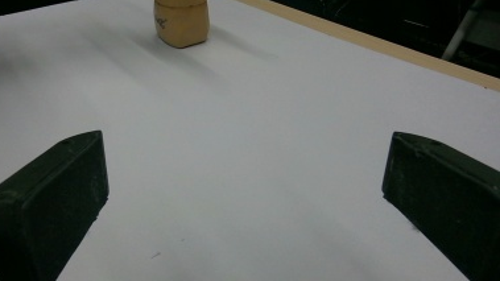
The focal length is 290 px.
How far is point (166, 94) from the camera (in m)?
0.316
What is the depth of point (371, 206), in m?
0.209
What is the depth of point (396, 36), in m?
1.690
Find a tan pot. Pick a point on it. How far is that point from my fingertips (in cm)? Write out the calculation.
Where the fingertips would meet: pixel (242, 139), depth ≈ 11.2 cm
Tan pot: pixel (180, 3), depth ≈ 36.1 cm
Ahead = object depth - fingertip depth = 36.1 - 11.2 = 24.9 cm
Right of the fingertips ≈ -5.9 cm
Down from the fingertips ≈ -15.7 cm
Distance = sqrt(ahead^2 + right^2 + down^2) = sqrt(24.9^2 + (-5.9)^2 + (-15.7)^2) = 30.0 cm
